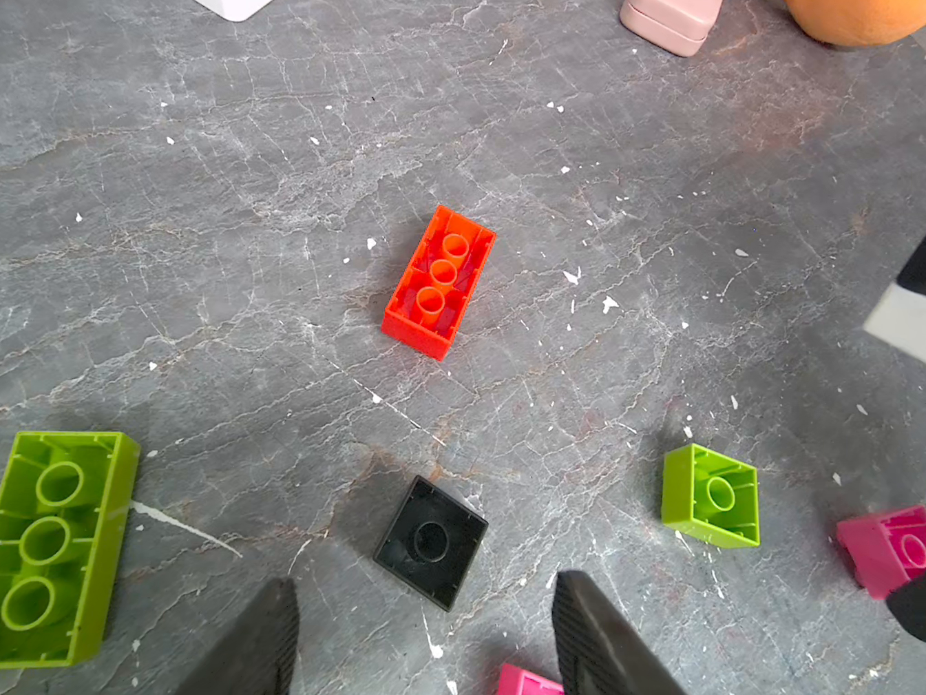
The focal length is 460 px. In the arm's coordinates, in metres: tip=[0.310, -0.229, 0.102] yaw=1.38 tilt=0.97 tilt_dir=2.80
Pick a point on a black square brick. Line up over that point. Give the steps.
Black square brick: pixel (430, 543)
Going straight down, the gripper lands at: (377, 606)
Error right in the picture ≈ 0.016 m
Error up in the picture ≈ 0.019 m
Picture right, in the arm's axes = (cos(yaw), sin(yaw)) = (cos(1.38), sin(1.38)) = (0.190, 0.982)
Picture up, in the arm's axes = (-sin(yaw), cos(yaw)) = (-0.982, 0.190)
Move = error right * picture right + error up * picture up = 0.016 * (0.190, 0.982) + 0.019 * (-0.982, 0.190) = (-0.016, 0.019) m
Target = tip + move = (0.310, -0.229) + (-0.016, 0.019) = (0.294, -0.210) m
Length of the move = sqrt((-0.016)^2 + 0.019^2) = 0.025 m
Lined up to begin with (within 0.02 m)? 0.025 >= 0.02, so no
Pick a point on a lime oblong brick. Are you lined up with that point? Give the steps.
Lime oblong brick: pixel (43, 550)
Going straight down, the gripper lands at: (377, 606)
Error right in the picture ≈ -0.110 m
Error up in the picture ≈ 0.015 m
Picture right, in the arm's axes = (cos(yaw), sin(yaw)) = (cos(1.38), sin(1.38)) = (0.190, 0.982)
Picture up, in the arm's axes = (-sin(yaw), cos(yaw)) = (-0.982, 0.190)
Move = error right * picture right + error up * picture up = -0.110 * (0.190, 0.982) + 0.015 * (-0.982, 0.190) = (-0.036, -0.105) m
Target = tip + move = (0.310, -0.229) + (-0.036, -0.105) = (0.274, -0.334) m
Length of the move = sqrt((-0.036)^2 + (-0.105)^2) = 0.111 m
Lined up (within 0.02 m)? 0.111 >= 0.02, so no
